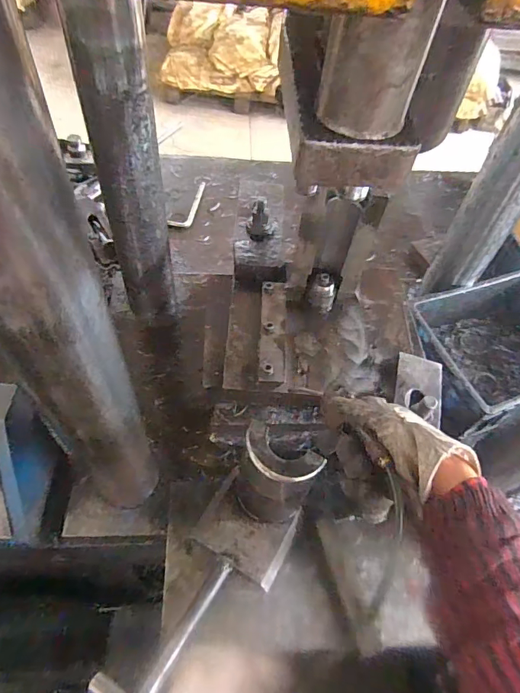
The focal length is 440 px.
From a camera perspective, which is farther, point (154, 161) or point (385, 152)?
point (154, 161)

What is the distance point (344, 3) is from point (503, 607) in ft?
1.308

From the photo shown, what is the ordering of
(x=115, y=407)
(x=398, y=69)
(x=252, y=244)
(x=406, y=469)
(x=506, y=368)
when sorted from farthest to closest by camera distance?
(x=506, y=368) > (x=252, y=244) > (x=115, y=407) > (x=406, y=469) > (x=398, y=69)

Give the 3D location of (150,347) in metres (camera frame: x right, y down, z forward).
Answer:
(-0.250, 0.002, 0.997)

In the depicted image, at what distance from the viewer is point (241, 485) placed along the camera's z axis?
74.0 centimetres

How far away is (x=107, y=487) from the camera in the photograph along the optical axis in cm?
72.9

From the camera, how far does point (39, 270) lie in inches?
12.61

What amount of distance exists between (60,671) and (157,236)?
4.568 feet

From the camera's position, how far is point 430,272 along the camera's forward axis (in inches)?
39.49

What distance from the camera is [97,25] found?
1.837 ft

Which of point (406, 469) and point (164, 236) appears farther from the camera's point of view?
point (164, 236)

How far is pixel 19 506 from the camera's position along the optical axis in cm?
68.1

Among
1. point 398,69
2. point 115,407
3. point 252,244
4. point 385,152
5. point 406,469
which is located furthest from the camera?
point 252,244

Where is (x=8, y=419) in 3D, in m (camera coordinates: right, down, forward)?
(-0.358, 0.104, 0.624)

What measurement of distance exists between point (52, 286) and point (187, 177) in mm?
1302

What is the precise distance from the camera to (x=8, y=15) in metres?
0.226

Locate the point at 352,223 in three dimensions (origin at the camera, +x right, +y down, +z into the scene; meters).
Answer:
(0.142, -0.189, 0.674)

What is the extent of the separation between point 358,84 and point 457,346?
3.007 ft

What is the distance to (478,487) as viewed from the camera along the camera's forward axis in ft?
1.317

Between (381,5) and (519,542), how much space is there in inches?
15.70

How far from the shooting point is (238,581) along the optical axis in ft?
2.262

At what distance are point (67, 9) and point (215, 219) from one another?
2.668 feet

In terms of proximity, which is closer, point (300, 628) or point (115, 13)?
point (115, 13)
